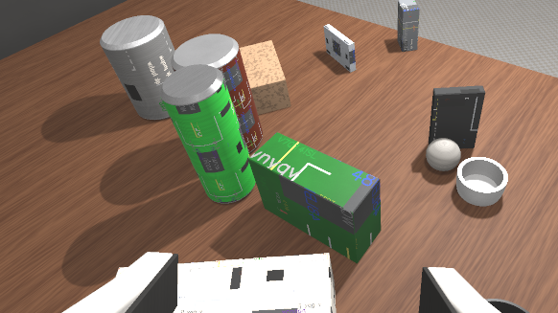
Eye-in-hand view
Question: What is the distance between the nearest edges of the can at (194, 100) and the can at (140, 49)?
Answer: 12.4cm

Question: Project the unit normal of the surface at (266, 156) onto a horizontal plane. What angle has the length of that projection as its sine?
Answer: 0 deg

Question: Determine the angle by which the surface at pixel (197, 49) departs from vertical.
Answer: 90 deg

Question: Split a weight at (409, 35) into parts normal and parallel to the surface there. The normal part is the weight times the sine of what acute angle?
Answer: 0 deg

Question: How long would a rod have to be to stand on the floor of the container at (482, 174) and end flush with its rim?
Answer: 1.9cm

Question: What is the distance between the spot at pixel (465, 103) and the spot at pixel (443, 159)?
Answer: 5.5cm

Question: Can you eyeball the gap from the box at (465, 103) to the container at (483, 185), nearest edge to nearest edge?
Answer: 3.1cm

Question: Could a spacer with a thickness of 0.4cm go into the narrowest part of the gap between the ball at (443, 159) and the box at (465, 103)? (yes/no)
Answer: Yes

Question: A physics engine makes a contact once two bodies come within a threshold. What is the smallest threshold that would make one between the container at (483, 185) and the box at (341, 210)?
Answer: 8.0cm

